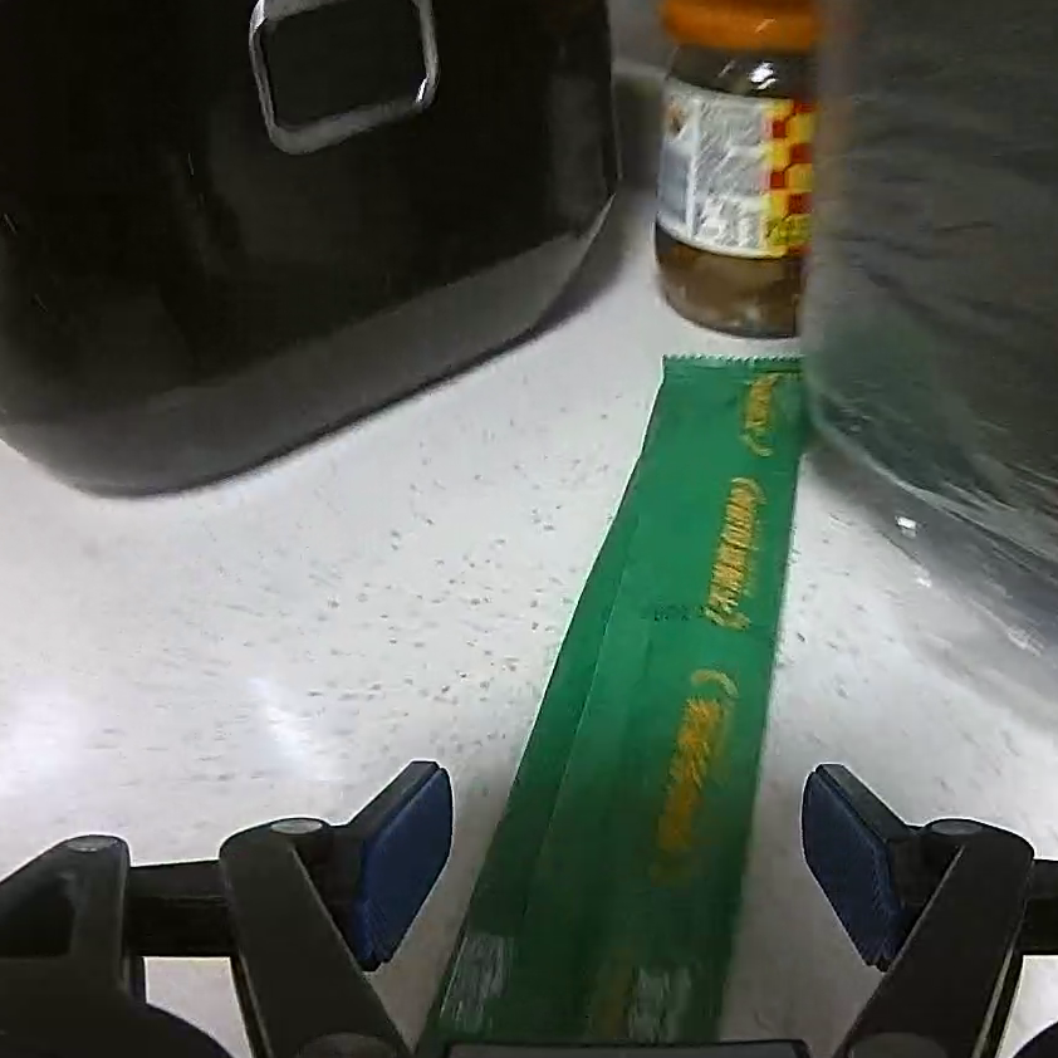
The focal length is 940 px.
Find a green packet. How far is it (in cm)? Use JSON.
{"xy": [599, 927], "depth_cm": 15.8}
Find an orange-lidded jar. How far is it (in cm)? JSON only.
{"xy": [733, 241], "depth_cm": 28.9}
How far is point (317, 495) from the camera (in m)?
0.251
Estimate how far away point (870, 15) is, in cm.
14.4
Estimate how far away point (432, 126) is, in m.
0.256
